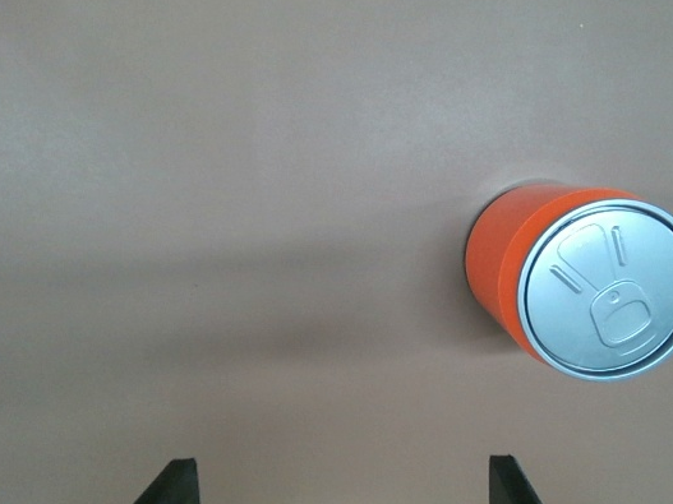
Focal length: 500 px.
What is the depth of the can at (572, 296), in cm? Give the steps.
Physical size ≈ 16.4 cm
Edge pixels: (539, 359), (628, 191)
Size in pixels = √((628 − 539)² + (359 − 191)²) = 190 px
Distance = focal length × physical size ÷ size in pixels = 500 × 16.4 ÷ 190 = 43.2 cm
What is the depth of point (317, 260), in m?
0.63
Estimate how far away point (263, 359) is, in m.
0.66
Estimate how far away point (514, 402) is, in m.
0.67
